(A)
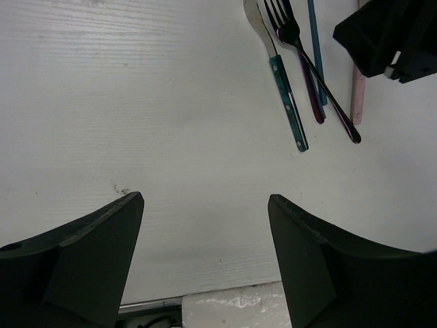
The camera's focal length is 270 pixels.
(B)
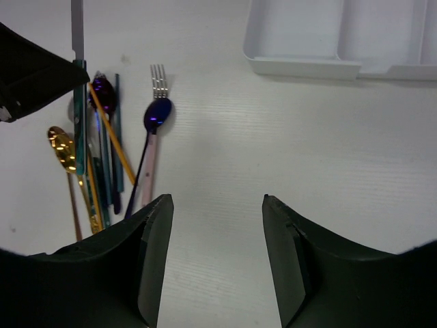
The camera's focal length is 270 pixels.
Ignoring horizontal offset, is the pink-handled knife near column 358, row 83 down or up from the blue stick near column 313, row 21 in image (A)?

down

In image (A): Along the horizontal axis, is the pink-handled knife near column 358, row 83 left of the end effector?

nope

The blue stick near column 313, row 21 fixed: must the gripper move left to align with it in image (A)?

nope

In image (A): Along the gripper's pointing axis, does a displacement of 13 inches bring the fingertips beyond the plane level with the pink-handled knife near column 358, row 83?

yep

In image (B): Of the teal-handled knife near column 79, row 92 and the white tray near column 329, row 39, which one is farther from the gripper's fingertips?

white tray

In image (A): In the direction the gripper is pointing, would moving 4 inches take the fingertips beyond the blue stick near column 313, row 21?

nope

